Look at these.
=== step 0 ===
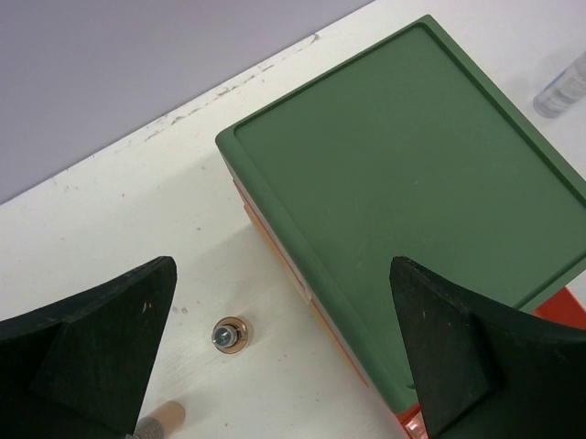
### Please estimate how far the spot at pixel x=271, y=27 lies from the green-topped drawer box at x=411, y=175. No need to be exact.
approx 34 centimeters

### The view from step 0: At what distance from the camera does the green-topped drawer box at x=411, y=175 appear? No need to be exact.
I'd estimate 23 centimeters.

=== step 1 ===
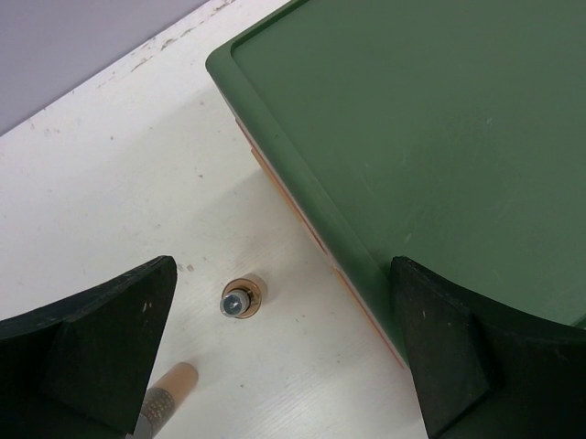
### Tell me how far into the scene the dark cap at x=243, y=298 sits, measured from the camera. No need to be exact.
Its depth is about 29 centimeters.

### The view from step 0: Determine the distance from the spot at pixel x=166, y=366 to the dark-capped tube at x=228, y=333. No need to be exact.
roughly 13 centimeters

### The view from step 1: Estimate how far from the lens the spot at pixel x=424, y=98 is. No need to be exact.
16 centimeters.

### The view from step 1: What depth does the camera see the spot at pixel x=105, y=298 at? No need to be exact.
The spot at pixel x=105, y=298 sits about 10 centimeters away.

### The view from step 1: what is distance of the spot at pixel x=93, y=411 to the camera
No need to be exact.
It's roughly 9 centimeters from the lens.

